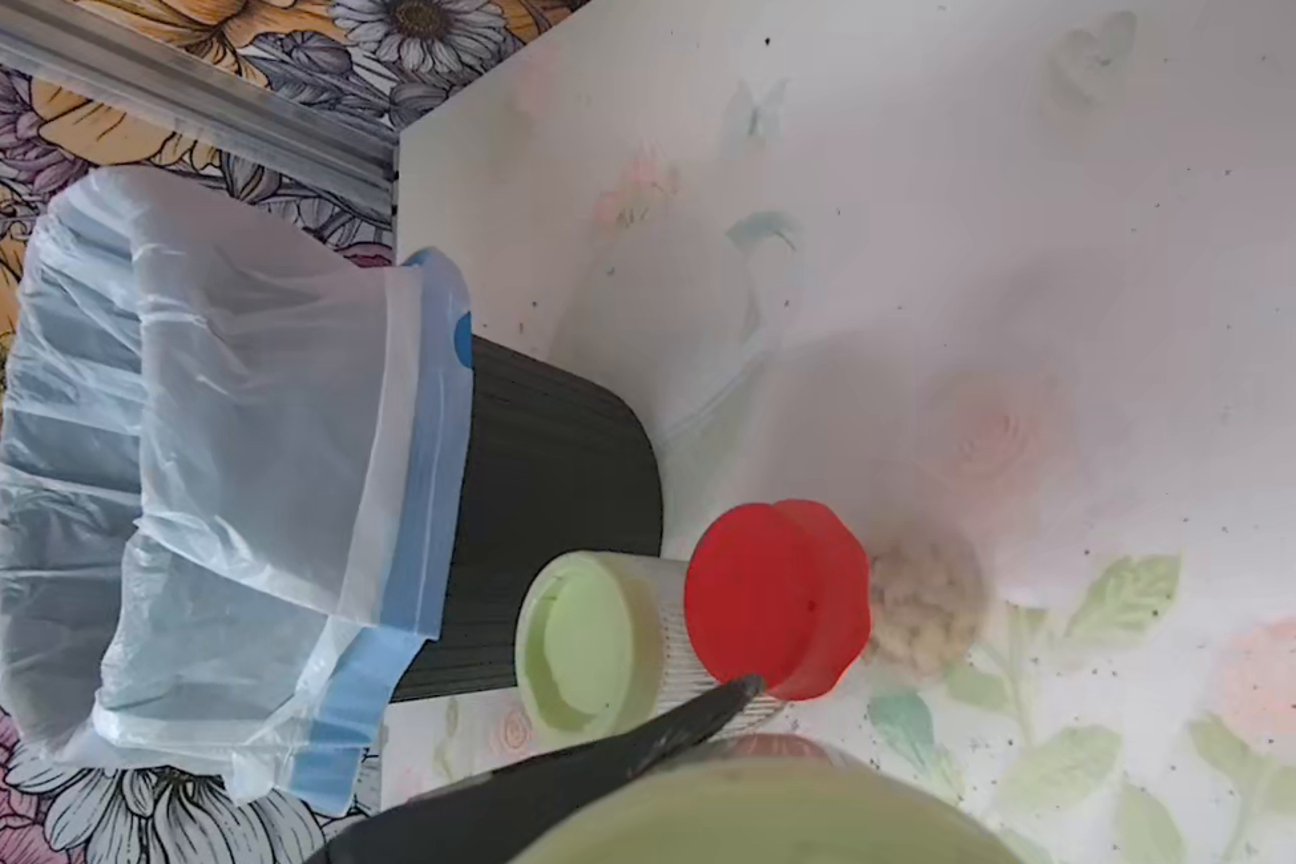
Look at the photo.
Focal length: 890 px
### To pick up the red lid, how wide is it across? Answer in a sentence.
The span of the red lid from edge to edge is 7.0cm.

